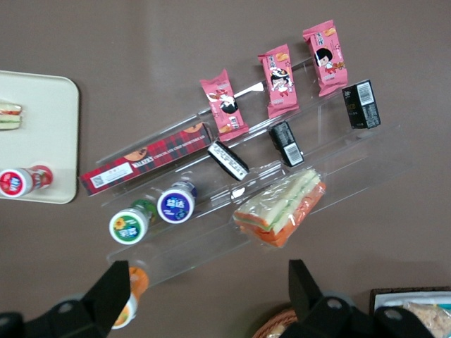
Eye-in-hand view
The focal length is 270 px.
(1) Where do I need to move, side to side and up and down, to be pointing at the small black packet seen at <359, 95>?
Solution: Move 0.211 metres to the right and 0.133 metres up.
(2) how far ahead along the gripper direction is the small black packet seen at <359, 95>
Solution: The small black packet seen at <359, 95>: 0.284 metres.
(3) Tell me the sideways offset of the sandwich seen at <275, 213> relative to the end effector.
Solution: Approximately 0.067 metres to the right.
(4) How far does the arm still need to advance before the fingertips are even with the sandwich seen at <275, 213>?
Solution: 0.184 metres.
